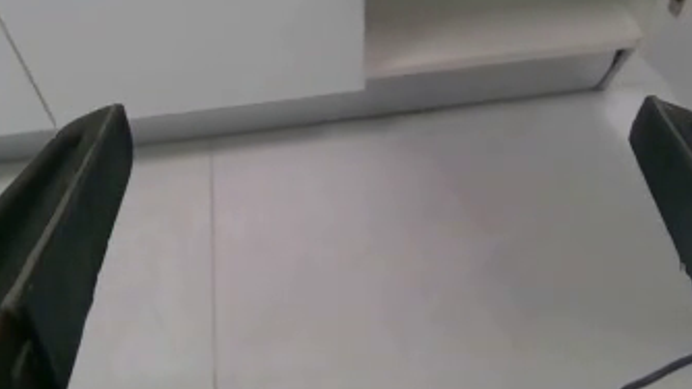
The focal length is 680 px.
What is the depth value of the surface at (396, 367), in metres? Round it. 0.74 m
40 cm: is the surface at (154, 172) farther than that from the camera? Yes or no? yes
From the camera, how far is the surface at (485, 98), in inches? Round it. 38 in
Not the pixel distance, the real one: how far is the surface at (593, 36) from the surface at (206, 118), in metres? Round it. 0.52 m
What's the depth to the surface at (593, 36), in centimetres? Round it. 86 cm
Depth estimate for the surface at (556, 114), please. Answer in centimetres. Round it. 96 cm
